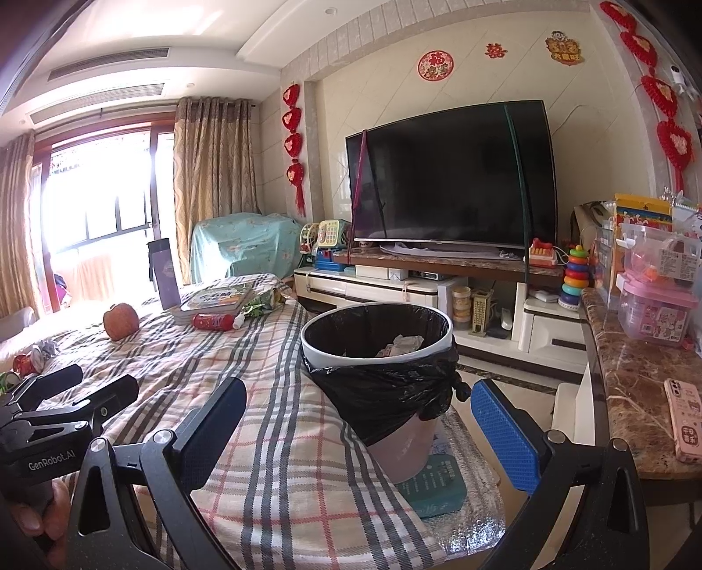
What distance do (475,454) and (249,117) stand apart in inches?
133.94

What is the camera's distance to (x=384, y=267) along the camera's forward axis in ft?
4.683

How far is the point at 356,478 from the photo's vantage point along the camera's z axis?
0.575ft

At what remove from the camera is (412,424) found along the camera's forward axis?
0.990 ft

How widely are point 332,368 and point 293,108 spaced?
2.438 meters

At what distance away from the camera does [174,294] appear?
63.1cm

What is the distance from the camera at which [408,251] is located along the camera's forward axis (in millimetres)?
1435

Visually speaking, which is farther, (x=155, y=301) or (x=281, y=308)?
(x=155, y=301)

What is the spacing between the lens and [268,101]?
232.4cm

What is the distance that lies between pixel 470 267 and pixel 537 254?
1.003 feet

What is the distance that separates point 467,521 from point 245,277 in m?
0.878

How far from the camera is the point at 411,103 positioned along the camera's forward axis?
4.491ft

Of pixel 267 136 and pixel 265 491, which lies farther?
pixel 267 136

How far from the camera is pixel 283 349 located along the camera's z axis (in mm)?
344

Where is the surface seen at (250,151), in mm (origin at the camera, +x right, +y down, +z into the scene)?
(-1185, -1676, 2515)

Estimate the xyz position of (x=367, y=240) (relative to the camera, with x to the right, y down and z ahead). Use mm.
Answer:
(70, -385, 1701)

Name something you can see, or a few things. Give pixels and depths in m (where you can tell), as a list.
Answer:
- plaid-covered table [246, 382]
- green wrapper [262, 301]
- pink phone [685, 419]
- red can [26, 362]
- bin [377, 351]
- red tube [214, 321]: 0.445 m

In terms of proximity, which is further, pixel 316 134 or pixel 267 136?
pixel 267 136
